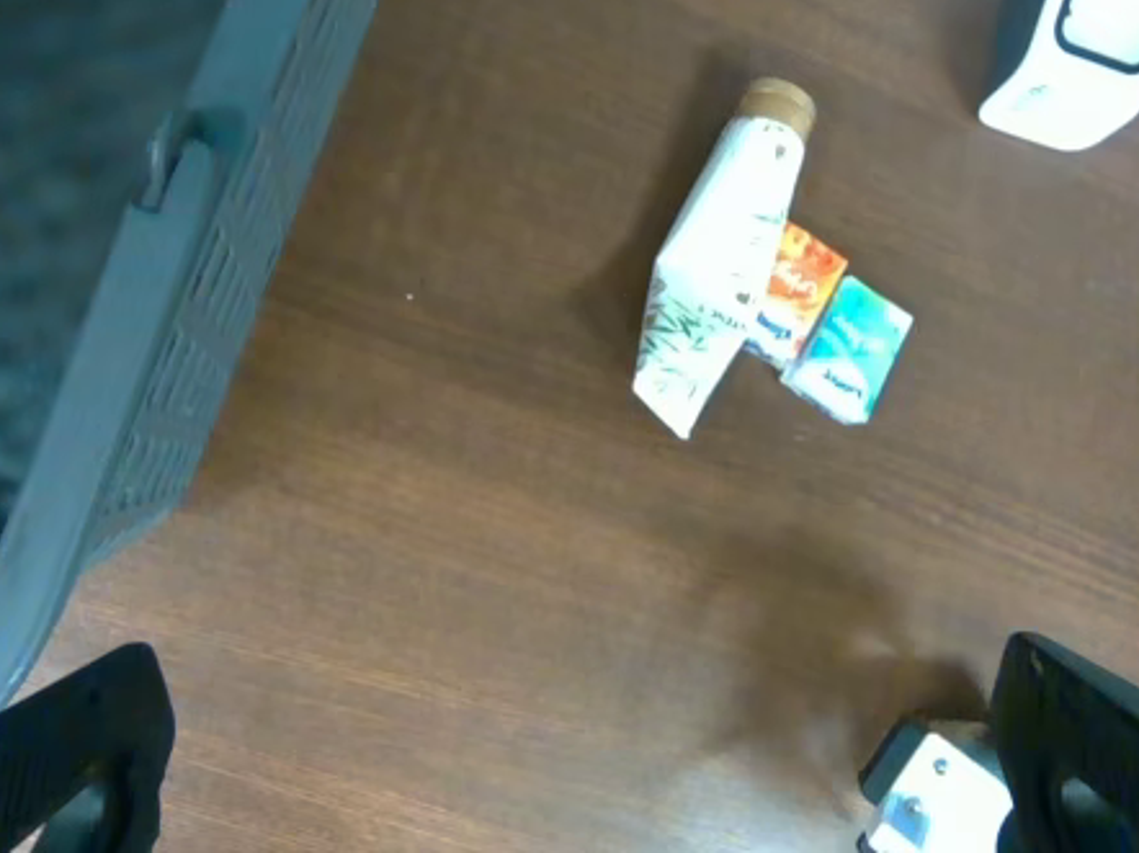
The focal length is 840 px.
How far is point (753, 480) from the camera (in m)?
0.500
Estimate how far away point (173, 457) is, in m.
0.357
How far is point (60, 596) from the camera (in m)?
0.198
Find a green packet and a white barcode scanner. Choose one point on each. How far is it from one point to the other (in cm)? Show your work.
Green packet: pixel (838, 372), depth ≈ 48.8 cm
White barcode scanner: pixel (1086, 19), depth ≈ 51.2 cm
Gap across the image ≈ 27.2 cm
Depth gap = 51.2 - 48.8 = 2.4 cm
Total distance = √(gap across the image² + depth gap²) = √(27.2² + 2.4²) = 27.3 cm
